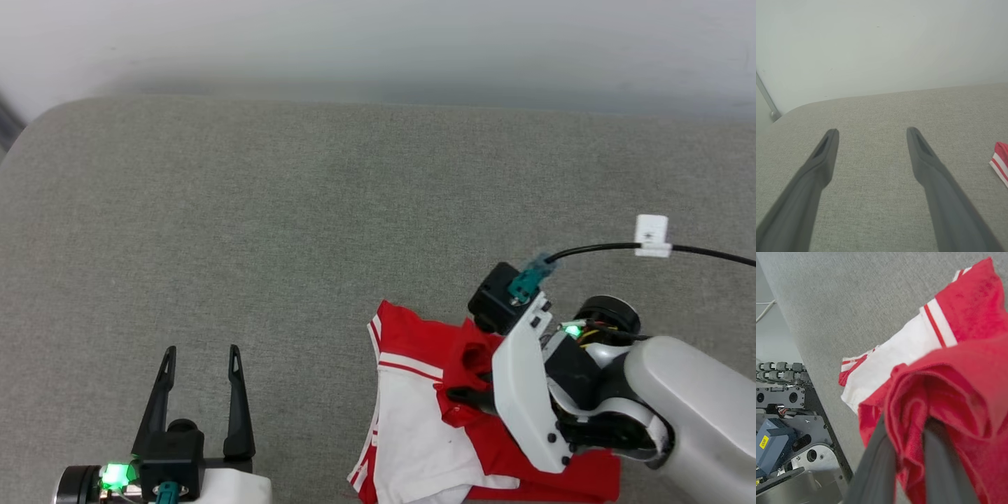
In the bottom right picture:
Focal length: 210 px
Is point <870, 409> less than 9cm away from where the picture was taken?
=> No
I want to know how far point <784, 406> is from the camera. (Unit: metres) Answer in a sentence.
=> Point <784, 406> has a depth from the camera of 0.531m.
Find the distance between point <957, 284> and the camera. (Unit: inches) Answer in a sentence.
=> The estimated depth of point <957, 284> from the camera is 6.2in.
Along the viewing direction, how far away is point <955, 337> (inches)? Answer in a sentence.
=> Point <955, 337> sits 6.1in from the camera.
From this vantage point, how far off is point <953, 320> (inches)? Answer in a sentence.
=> Point <953, 320> sits 6.2in from the camera.
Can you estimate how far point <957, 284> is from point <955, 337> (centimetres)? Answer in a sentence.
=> Point <955, 337> and point <957, 284> are 4.4cm apart.
